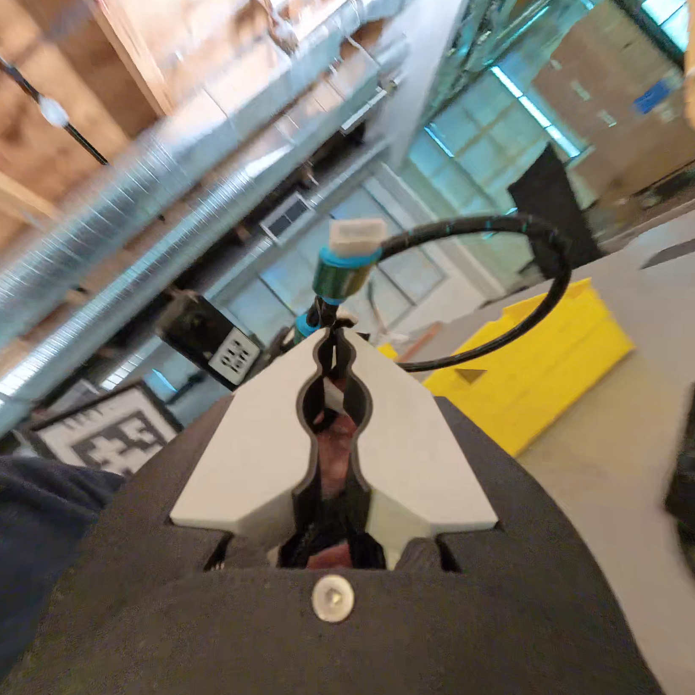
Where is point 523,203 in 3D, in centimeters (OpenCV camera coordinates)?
(69.0, -56.4, 143.2)

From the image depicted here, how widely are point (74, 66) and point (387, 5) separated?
2437 mm

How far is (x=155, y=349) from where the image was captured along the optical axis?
4.438 metres

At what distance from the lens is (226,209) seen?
3.364 m

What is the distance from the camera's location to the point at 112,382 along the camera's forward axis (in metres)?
4.405

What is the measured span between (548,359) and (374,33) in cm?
445.3

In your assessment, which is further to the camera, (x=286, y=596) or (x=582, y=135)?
(x=582, y=135)

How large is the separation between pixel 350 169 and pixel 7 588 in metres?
5.357

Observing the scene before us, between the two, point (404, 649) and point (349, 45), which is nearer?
point (404, 649)

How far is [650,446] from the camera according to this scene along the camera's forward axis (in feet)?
0.982

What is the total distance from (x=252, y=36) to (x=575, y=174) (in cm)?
351.5

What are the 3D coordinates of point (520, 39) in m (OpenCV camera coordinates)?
(2.328, -4.190, 5.047)

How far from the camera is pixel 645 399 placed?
0.351 metres

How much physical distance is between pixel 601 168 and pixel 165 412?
4.493 metres

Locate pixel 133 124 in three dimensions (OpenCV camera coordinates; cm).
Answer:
(-177.8, -181.7, 282.6)

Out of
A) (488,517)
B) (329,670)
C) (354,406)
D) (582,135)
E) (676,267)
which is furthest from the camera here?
(582,135)

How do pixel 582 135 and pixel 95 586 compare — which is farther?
pixel 582 135

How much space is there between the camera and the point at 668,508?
0.222m

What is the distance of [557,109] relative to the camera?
351.9 cm

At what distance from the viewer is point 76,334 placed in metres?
3.070

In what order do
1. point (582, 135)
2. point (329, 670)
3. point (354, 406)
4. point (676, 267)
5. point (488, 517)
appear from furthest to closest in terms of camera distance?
1. point (582, 135)
2. point (676, 267)
3. point (354, 406)
4. point (488, 517)
5. point (329, 670)

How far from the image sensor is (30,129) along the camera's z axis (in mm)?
2293

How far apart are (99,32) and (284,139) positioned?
153.9 cm
